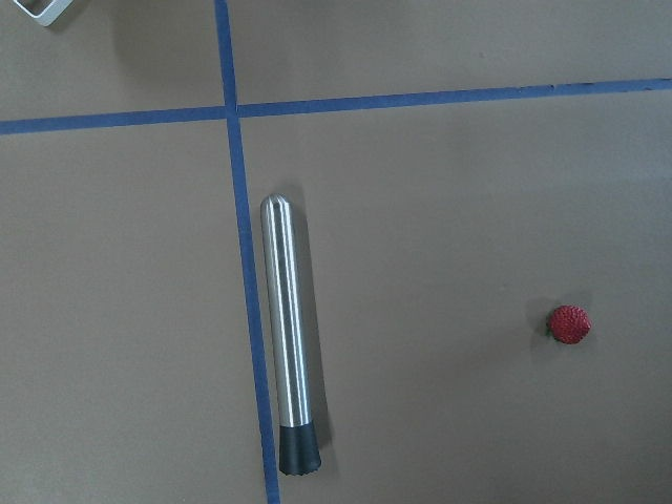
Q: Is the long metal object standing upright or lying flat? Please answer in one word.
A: Flat
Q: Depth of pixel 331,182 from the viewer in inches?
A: 15.3 inches.
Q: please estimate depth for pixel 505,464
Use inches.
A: 16.1 inches.
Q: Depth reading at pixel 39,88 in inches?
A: 14.2 inches.
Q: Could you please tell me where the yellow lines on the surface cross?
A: The lines on the surface are actually blue, and they cross toward the upper left of the photo.
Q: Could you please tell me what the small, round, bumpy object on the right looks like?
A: A small red strawberry
